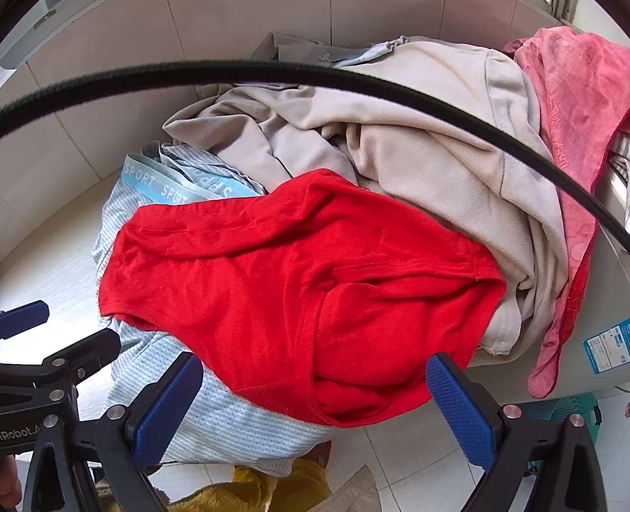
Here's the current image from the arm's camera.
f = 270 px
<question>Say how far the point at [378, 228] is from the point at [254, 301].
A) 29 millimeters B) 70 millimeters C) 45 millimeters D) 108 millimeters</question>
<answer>D) 108 millimeters</answer>
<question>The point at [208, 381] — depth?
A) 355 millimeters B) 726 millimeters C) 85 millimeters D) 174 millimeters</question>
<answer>D) 174 millimeters</answer>
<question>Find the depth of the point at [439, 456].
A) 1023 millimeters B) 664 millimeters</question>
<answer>B) 664 millimeters</answer>
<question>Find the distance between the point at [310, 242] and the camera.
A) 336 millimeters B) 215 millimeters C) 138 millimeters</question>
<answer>B) 215 millimeters</answer>
